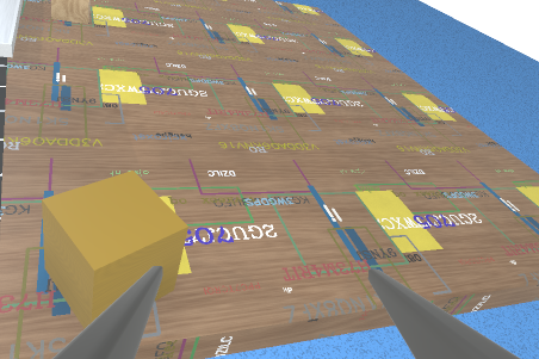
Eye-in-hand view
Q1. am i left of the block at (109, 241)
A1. no

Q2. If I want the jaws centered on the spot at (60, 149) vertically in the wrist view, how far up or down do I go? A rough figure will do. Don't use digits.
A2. sixteen millimetres up

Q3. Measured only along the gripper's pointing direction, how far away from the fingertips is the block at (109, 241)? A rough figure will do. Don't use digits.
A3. seventy-one millimetres

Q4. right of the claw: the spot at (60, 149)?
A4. no

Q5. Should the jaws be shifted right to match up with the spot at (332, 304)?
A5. yes

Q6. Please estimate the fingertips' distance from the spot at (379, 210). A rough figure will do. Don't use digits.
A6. two hundred sixty-five millimetres

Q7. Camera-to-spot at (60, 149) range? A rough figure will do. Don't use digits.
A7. three hundred thirty-six millimetres

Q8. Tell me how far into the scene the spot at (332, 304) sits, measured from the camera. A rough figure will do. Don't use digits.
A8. two hundred seventy-one millimetres

